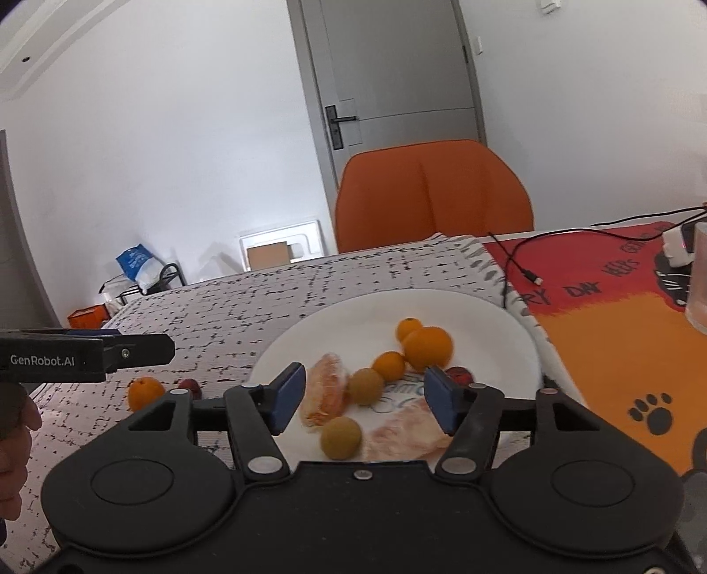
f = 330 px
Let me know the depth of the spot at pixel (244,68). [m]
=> 1.373
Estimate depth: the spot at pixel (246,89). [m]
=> 1.427
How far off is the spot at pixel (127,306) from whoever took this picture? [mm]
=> 547
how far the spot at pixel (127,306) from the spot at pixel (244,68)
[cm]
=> 147.4
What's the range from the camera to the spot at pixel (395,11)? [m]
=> 1.245
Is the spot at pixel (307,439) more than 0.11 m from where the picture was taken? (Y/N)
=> Y
